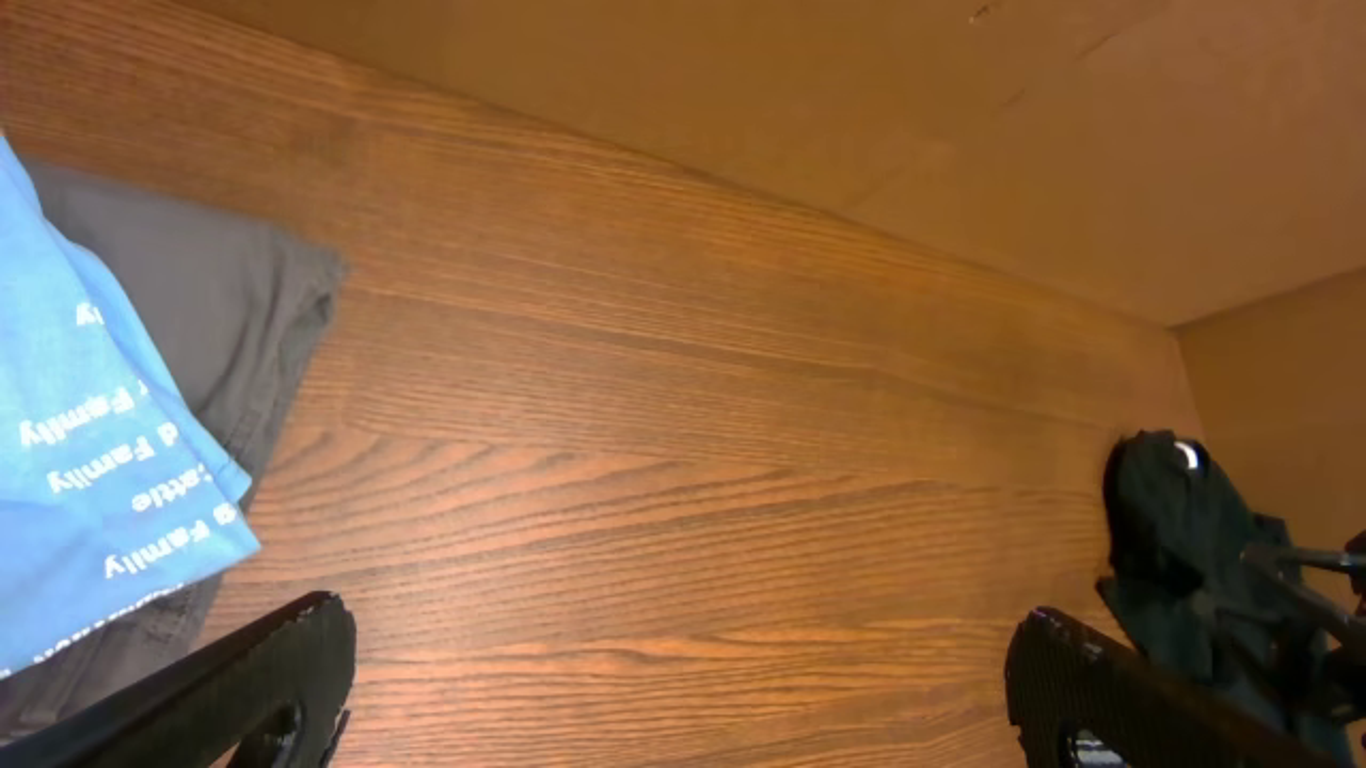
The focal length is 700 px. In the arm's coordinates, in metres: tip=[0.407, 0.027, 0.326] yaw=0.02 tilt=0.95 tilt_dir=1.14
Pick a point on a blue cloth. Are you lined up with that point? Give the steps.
Blue cloth: pixel (120, 481)
Spot straight below the gripper: (349, 640)
Error right in the picture ≈ -0.103 m
Error up in the picture ≈ 0.057 m
Picture right, in the arm's axes = (cos(yaw), sin(yaw)) = (cos(0.02), sin(0.02)) = (1.000, 0.020)
Picture up, in the arm's axes = (-sin(yaw), cos(yaw)) = (-0.020, 1.000)
Move = error right × picture right + error up × picture up = -0.103 × (1.000, 0.020) + 0.057 × (-0.020, 1.000) = (-0.104, 0.055) m
New position = tip + move = (0.407, 0.027) + (-0.104, 0.055) = (0.303, 0.082) m
Length of the move = √((-0.104)² + 0.055²) = 0.118 m
Lined up (within 0.02 m)? 0.118 ≥ 0.02, so no
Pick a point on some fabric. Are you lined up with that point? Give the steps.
Fabric: pixel (229, 284)
Spot straight below the gripper: (349, 640)
Error right in the picture ≈ -0.085 m
Error up in the picture ≈ 0.149 m
Picture right, in the arm's axes = (cos(yaw), sin(yaw)) = (cos(0.02), sin(0.02)) = (1.000, 0.020)
Picture up, in the arm's axes = (-sin(yaw), cos(yaw)) = (-0.020, 1.000)
Move = error right × picture right + error up × picture up = -0.085 × (1.000, 0.020) + 0.149 × (-0.020, 1.000) = (-0.088, 0.147) m
New position = tip + move = (0.407, 0.027) + (-0.088, 0.147) = (0.319, 0.174) m
Length of the move = √((-0.088)² + 0.147²) = 0.171 m
Lined up (within 0.02 m)? 0.171 ≥ 0.02, so no
